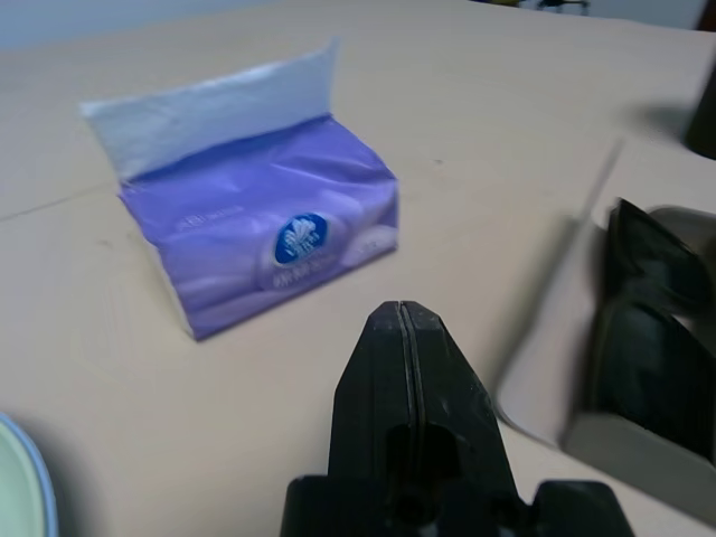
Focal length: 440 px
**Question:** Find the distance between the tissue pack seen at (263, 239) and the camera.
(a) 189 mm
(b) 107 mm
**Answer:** a

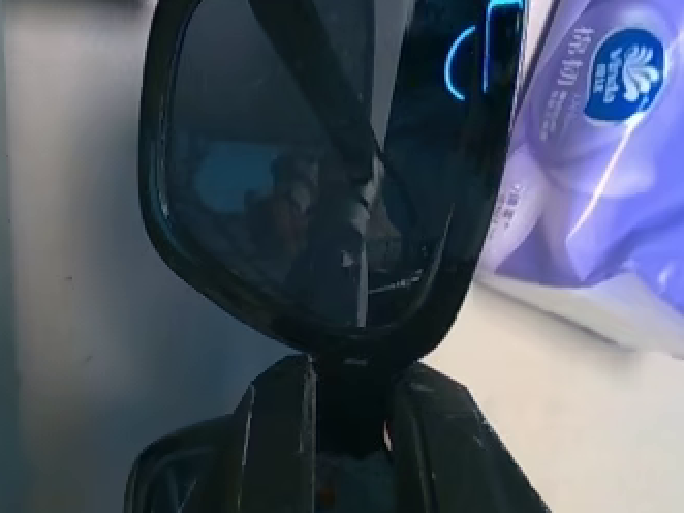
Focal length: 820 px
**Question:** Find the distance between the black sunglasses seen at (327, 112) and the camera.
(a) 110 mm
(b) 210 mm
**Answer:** a

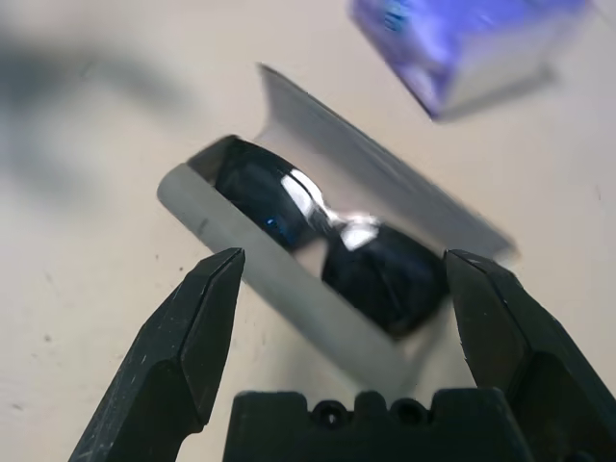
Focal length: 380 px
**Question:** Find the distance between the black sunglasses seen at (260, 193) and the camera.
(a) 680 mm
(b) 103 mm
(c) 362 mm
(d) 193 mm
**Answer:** d

